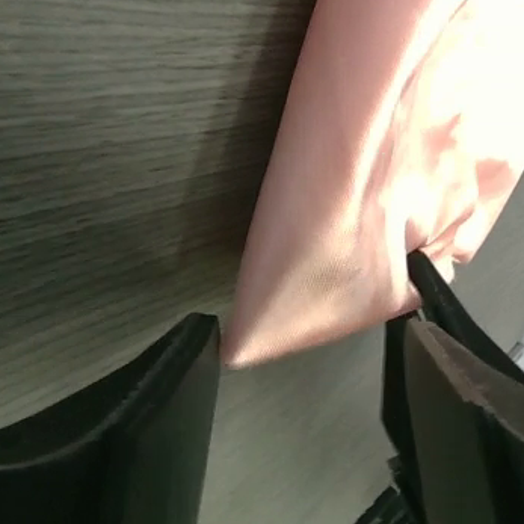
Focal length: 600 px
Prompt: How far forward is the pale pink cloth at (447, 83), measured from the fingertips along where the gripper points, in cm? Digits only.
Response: 9.4

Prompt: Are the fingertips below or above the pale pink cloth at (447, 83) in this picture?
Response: below

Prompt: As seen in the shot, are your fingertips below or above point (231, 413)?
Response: above

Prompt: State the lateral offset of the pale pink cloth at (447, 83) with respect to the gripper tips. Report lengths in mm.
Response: right: 47

